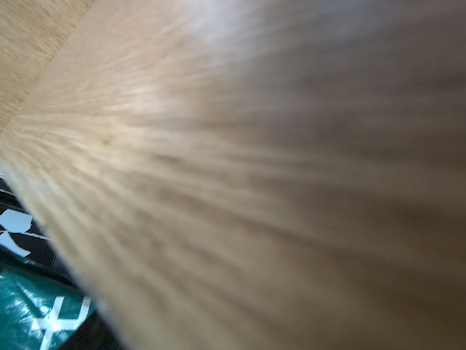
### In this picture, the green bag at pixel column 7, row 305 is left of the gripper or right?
Confirmed: left.

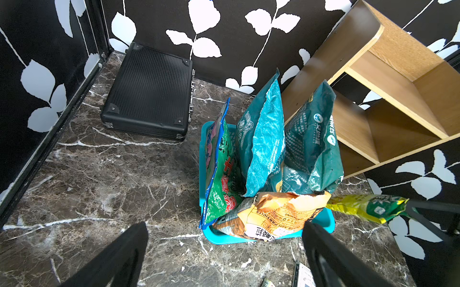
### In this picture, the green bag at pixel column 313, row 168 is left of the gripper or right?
Confirmed: right.

